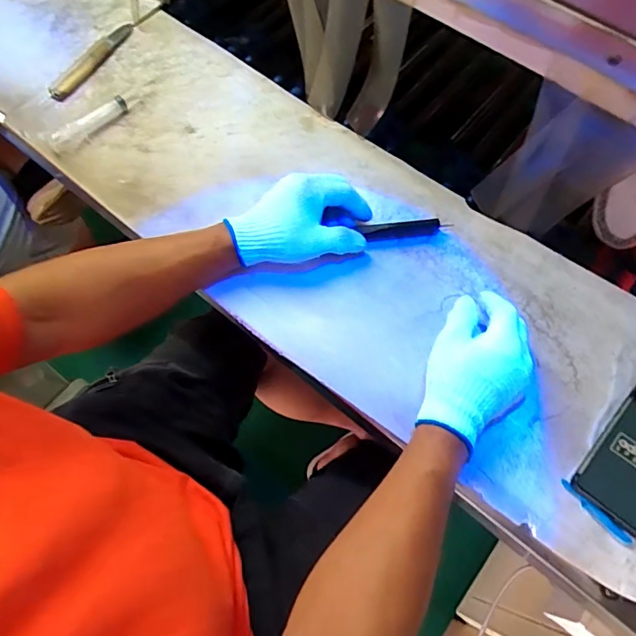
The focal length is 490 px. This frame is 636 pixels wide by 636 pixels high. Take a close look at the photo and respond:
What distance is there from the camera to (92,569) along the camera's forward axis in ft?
1.025

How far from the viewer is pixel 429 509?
1.379 feet

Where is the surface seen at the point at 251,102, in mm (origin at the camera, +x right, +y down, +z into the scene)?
(-95, -305, 692)

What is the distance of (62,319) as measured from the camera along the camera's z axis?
48.5cm

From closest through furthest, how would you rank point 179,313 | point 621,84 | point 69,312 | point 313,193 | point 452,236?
point 621,84
point 69,312
point 313,193
point 452,236
point 179,313

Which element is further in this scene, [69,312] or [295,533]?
[295,533]

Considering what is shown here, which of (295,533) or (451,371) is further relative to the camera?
(295,533)

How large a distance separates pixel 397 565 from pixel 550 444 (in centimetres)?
21.9

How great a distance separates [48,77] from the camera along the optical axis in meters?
0.701

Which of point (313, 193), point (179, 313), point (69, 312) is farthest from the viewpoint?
point (179, 313)

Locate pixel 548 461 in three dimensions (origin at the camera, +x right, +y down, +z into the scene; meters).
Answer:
(0.234, 0.145, 0.498)

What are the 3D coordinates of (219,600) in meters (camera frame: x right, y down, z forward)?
(-0.080, 0.228, 0.395)

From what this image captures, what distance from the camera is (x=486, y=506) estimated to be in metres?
0.486

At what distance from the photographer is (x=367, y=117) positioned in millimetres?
650

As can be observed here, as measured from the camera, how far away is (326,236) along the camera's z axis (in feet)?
1.767

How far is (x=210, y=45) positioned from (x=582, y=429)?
0.717 meters

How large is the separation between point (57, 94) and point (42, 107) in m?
0.027

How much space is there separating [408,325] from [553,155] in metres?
0.231

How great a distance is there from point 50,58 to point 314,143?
0.402 meters

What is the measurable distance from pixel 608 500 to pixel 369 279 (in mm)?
330

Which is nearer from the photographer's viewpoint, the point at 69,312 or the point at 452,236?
the point at 69,312

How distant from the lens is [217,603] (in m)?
0.390

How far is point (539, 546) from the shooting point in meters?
0.470
